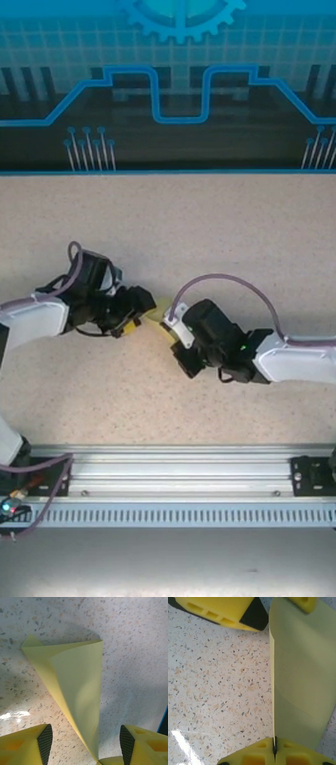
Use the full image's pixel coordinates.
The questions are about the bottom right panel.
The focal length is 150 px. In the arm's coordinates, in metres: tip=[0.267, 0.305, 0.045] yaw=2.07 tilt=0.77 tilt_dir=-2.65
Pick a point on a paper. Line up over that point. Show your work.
Paper: at (311, 670)
Spot straight below the gripper: (275, 744)
Offset right in the image ≈ 0.035 m
Offset up in the image ≈ 0.066 m
Image right, in the arm's axes = (cos(yaw), sin(yaw)) = (cos(2.07), sin(2.07)) = (-0.479, 0.878)
Image up, in the arm's axes = (-sin(yaw), cos(yaw)) = (-0.878, -0.479)
Move = offset right · image right + offset up · image up = 0.035 · (-0.479, 0.878) + 0.066 · (-0.878, -0.479) = (-0.075, -0.001) m
New position = tip + move = (0.267, 0.305) + (-0.075, -0.001) = (0.192, 0.304) m
Distance to move = √((-0.075)² + (-0.001)²) = 0.075 m
Already lined up (within 0.02 m)? 0.075 ≥ 0.02, so no
